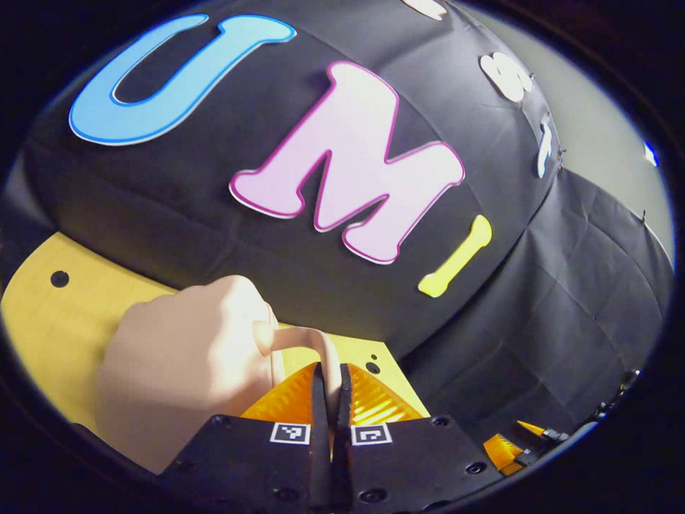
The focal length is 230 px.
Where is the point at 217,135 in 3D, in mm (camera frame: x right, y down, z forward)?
(-168, -188, 240)

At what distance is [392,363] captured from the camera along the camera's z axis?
0.753 meters

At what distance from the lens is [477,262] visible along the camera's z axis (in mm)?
653

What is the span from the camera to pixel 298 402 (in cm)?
8.3

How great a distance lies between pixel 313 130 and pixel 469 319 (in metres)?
0.939

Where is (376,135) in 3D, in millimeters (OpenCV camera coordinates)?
(53, -213, 310)

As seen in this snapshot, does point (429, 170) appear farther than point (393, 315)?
No

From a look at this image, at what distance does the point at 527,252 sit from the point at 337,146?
0.974 metres

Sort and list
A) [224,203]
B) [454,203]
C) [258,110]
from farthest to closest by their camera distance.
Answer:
[454,203], [224,203], [258,110]

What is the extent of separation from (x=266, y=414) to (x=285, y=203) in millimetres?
320

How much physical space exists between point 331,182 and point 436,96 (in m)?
0.293

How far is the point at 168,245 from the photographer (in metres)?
0.337

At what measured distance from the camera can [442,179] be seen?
0.411 metres

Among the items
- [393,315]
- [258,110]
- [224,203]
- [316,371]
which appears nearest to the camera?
[316,371]

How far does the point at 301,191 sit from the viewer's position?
0.337 metres

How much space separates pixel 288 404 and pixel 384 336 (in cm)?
76.0

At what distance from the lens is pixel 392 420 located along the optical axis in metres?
0.069

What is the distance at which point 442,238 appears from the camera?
1.715ft

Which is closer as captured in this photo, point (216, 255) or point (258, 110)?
point (258, 110)

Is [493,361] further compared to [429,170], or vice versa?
[493,361]

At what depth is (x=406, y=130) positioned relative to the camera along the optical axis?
327mm

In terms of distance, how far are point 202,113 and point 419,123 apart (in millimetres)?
347

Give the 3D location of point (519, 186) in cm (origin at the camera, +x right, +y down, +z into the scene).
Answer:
(59.1, -27.0, 56.5)
